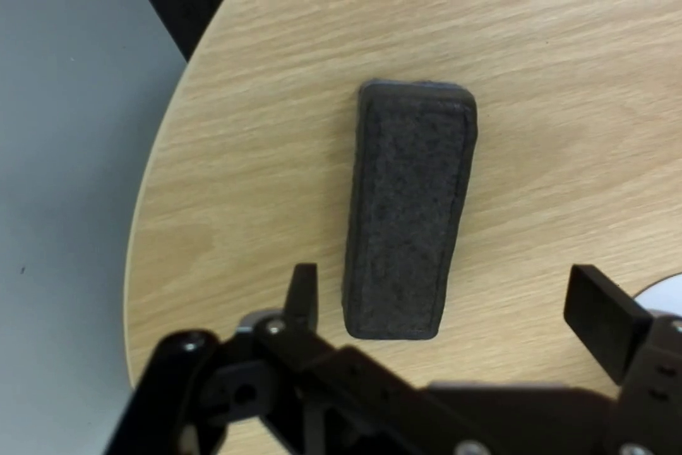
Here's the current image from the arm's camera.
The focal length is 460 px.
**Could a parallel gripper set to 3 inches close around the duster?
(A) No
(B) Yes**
B

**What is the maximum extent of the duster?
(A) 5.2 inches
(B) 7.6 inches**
A

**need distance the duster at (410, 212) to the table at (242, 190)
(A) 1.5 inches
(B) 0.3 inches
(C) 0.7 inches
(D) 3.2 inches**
D

